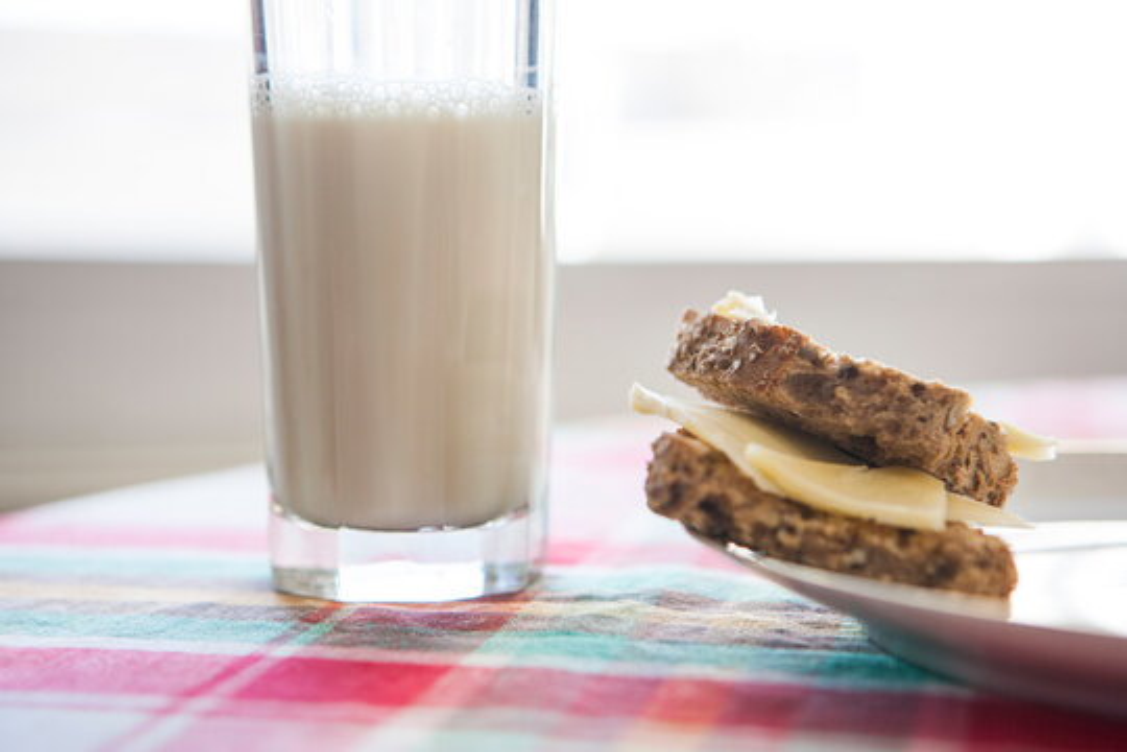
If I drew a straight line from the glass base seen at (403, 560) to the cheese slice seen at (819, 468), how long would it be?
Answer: 10.2 centimeters
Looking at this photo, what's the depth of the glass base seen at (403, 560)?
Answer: 42.5 centimeters
